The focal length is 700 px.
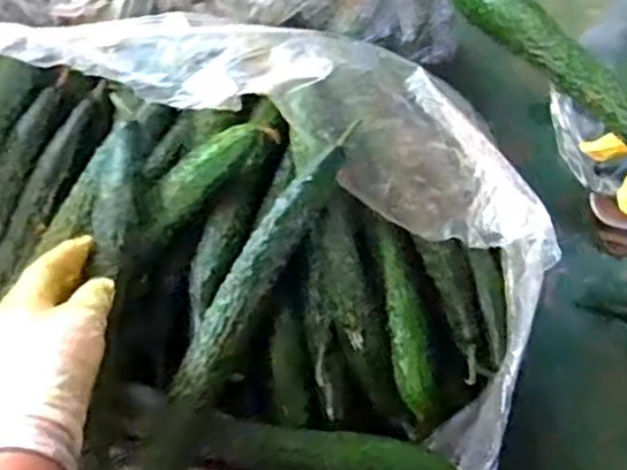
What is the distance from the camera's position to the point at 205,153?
0.59 metres

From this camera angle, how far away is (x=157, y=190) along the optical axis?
1.890ft

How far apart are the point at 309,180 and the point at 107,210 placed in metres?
0.15

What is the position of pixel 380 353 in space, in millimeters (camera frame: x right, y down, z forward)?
(56, 91, 559)

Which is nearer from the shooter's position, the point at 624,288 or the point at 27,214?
the point at 27,214

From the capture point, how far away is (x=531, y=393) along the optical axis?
81.4cm

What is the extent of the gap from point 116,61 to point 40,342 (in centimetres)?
28.7

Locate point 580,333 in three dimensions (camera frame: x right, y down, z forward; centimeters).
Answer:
(32.7, 12.1, 82.3)

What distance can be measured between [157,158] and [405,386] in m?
0.29

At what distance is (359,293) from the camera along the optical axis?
22.16 inches

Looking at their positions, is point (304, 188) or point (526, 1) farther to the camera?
point (304, 188)

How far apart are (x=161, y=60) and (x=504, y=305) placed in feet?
1.22

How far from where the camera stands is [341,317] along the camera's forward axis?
0.56 m

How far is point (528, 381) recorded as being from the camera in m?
0.82

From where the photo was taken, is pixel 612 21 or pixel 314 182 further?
pixel 612 21

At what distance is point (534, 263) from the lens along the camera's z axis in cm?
56.1

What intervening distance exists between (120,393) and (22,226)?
0.19 m

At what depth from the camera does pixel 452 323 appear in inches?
23.62

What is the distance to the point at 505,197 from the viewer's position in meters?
0.60

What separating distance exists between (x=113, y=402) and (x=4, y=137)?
10.91 inches

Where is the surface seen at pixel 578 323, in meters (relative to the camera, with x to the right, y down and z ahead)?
(0.326, 0.109, 0.827)

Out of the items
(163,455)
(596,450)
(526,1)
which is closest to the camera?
(526,1)

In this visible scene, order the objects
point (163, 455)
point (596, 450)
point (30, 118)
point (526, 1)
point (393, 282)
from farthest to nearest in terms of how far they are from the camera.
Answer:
point (596, 450)
point (30, 118)
point (393, 282)
point (163, 455)
point (526, 1)
